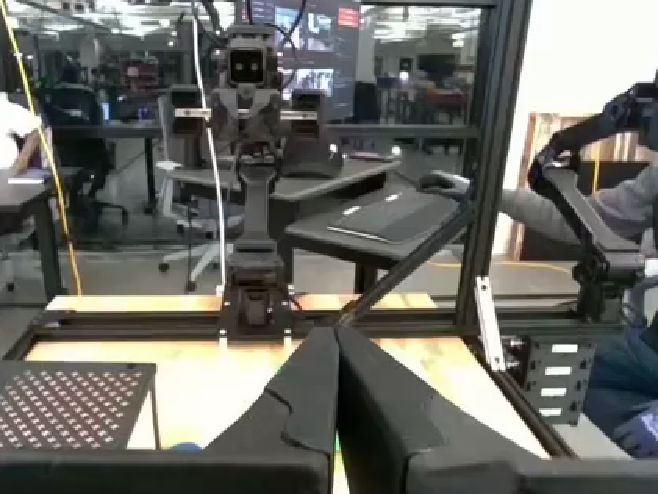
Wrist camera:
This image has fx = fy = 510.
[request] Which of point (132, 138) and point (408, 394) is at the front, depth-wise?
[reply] Point (408, 394)
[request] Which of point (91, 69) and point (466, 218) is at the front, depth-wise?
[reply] Point (466, 218)
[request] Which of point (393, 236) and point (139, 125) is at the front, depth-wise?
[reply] Point (393, 236)
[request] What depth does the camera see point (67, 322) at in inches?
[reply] 28.7 inches
